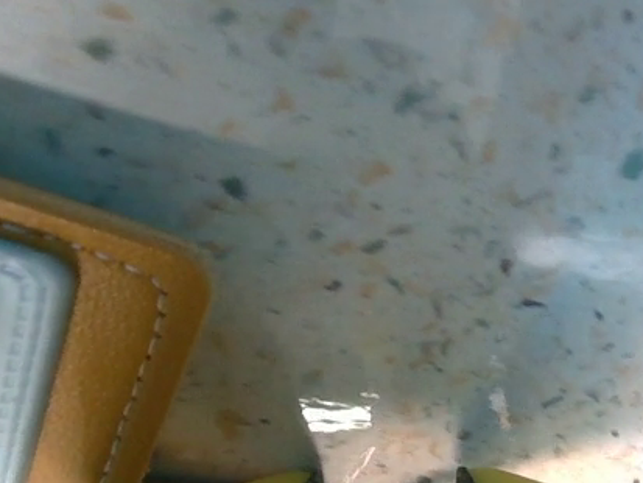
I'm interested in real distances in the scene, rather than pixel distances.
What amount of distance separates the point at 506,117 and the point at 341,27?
0.020 meters

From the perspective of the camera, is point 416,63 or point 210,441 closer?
point 416,63

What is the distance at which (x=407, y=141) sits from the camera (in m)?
0.065

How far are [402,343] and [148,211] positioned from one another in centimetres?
3.6

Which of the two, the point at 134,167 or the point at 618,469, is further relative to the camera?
the point at 618,469

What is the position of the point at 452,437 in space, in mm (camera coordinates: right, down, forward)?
(20, 30, 90)

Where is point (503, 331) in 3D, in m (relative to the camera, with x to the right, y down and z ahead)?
(0.025, 0.012, 0.081)

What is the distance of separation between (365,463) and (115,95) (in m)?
0.062

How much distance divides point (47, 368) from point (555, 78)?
61 mm

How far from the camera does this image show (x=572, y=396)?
0.292 ft

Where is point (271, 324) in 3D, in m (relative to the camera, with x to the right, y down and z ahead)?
(-0.006, 0.010, 0.075)

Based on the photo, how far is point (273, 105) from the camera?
6.2 cm

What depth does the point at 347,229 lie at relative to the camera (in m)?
0.070

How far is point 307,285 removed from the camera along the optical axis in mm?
73

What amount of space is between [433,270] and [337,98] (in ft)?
0.081

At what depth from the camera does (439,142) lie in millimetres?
66

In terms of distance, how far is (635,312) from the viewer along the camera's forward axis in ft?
0.268

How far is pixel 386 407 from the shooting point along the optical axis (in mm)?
85

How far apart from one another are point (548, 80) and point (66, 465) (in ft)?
0.227

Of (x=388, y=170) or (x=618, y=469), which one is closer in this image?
(x=388, y=170)

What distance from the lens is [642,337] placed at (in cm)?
8.4
